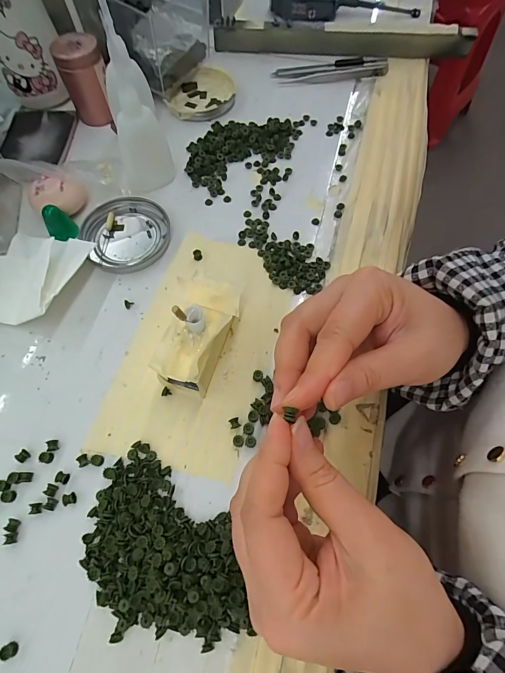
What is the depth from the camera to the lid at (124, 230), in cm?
31.8
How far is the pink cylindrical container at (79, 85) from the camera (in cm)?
35.3
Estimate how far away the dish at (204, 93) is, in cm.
39.3
